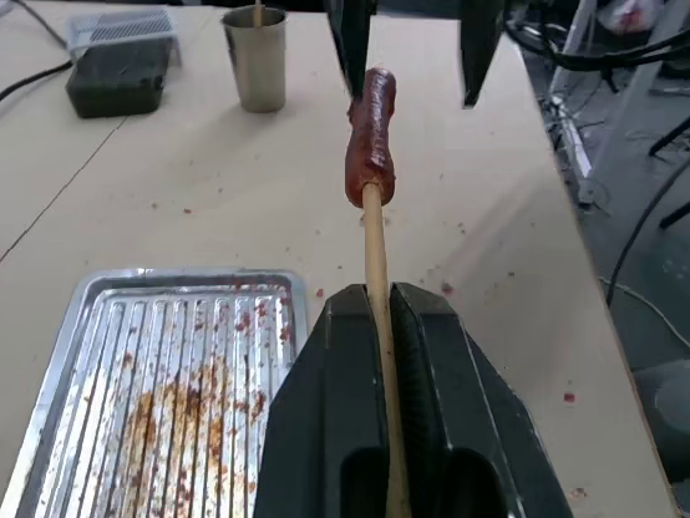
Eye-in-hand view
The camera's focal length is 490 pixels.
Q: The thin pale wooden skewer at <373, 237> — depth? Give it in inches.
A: Somewhere near 4.4 in.
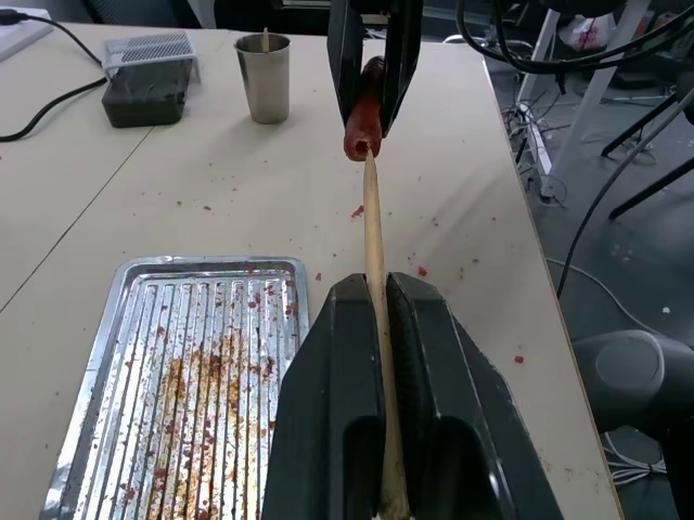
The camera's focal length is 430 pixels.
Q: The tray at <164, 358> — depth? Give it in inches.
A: Somewhere near 10.9 in.
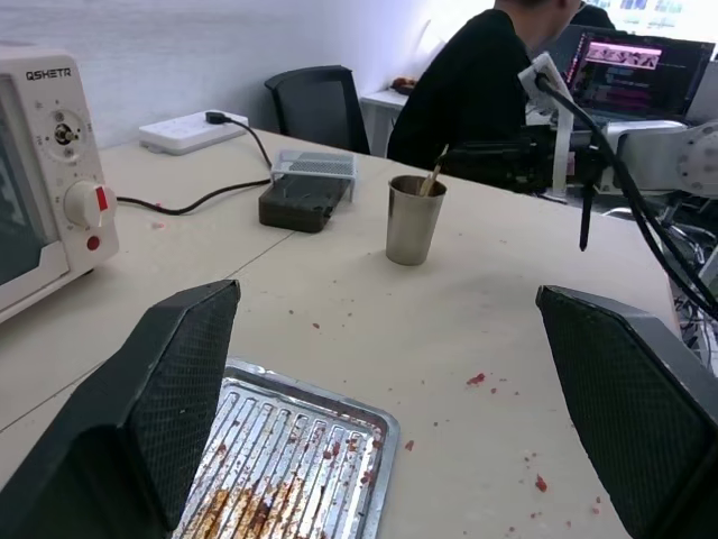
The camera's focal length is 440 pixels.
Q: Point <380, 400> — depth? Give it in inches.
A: Somewhere near 12.4 in.
